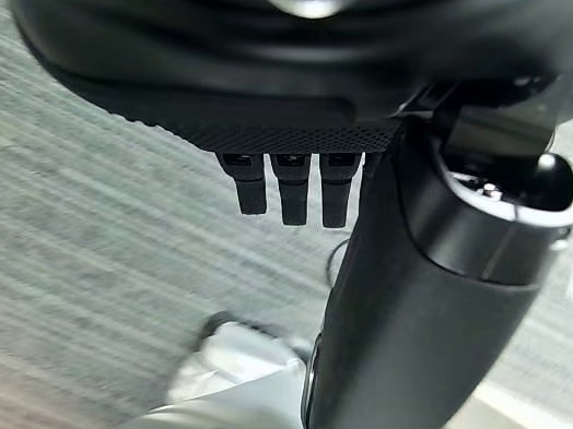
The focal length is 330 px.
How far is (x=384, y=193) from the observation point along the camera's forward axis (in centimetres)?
6.5

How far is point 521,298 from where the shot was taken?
59 mm

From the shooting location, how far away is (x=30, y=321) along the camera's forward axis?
0.58 metres

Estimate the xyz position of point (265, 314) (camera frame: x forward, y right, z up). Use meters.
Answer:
(0.604, -0.036, -0.180)

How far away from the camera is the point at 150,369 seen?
586 millimetres

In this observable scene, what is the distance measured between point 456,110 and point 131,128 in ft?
2.07

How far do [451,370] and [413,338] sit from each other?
12mm

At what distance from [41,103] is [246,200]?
585 mm

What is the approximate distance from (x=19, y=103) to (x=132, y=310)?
1.274ft

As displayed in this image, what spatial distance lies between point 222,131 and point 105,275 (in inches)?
23.33

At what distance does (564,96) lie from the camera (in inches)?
1.97

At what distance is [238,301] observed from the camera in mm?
601

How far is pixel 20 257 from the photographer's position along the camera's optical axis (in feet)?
1.90

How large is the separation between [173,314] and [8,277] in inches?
10.22

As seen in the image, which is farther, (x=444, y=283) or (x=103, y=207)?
(x=103, y=207)

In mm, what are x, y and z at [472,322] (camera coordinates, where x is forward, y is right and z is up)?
(63, 37, -22)

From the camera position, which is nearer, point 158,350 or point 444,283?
point 444,283

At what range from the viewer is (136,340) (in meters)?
0.59

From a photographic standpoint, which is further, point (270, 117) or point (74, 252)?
point (74, 252)

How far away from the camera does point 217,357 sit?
1.794 feet

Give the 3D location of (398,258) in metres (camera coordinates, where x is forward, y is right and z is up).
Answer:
(0.063, 0.022, -0.009)
